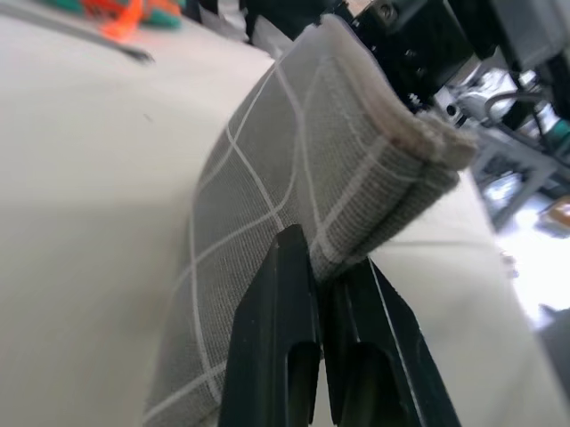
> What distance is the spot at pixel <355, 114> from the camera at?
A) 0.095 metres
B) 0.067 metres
B)
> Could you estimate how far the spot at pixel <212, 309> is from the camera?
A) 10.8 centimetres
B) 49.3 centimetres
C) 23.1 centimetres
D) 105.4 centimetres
A)
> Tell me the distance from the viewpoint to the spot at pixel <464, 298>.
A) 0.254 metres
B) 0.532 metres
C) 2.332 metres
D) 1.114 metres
A)
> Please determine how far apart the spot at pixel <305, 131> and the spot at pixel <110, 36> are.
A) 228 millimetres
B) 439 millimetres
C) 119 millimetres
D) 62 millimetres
B)
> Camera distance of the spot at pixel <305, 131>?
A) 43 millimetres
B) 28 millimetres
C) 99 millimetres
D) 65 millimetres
C)
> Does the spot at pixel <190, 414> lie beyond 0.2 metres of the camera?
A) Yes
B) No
B)
